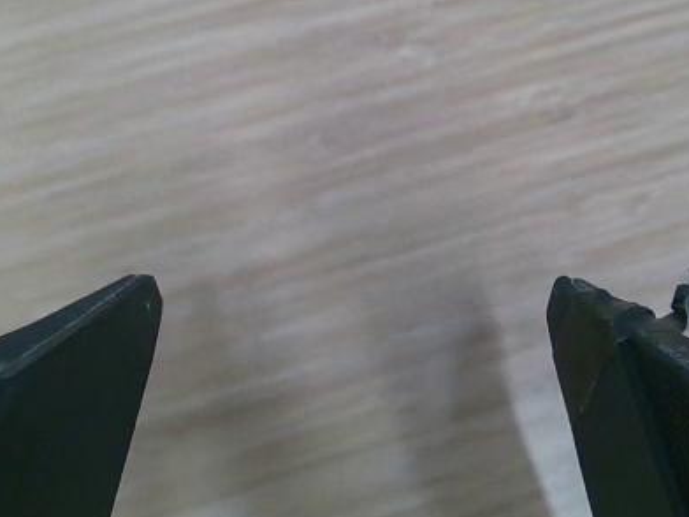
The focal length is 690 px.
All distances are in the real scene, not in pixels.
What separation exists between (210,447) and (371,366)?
4.6 cm

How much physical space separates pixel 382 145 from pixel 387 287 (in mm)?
43

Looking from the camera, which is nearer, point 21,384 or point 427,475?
point 21,384

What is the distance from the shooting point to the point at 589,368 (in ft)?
0.419

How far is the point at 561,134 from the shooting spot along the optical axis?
20.3cm

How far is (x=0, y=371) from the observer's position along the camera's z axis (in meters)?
0.095

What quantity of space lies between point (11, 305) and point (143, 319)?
2.69 inches

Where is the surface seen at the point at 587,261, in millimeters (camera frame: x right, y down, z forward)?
(69, 1, 193)

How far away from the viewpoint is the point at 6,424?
0.091 metres

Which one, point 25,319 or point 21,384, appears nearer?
point 21,384

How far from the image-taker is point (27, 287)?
0.192 metres

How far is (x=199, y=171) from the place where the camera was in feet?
0.659

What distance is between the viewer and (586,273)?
0.192 meters

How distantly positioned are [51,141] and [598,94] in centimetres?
16.5

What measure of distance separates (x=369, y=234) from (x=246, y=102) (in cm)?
5.6

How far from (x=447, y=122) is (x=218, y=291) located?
83mm

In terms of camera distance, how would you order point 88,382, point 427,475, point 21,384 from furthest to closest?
point 427,475 > point 88,382 > point 21,384

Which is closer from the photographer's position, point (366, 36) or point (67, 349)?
point (67, 349)

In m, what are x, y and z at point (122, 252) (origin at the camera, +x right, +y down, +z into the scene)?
(-0.062, -0.002, 0.195)

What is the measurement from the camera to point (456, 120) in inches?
8.04

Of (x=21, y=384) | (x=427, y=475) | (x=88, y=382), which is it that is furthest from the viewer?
(x=427, y=475)

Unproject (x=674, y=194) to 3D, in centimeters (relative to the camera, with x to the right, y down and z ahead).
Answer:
(9.7, -1.9, 19.8)

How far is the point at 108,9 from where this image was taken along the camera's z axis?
215mm
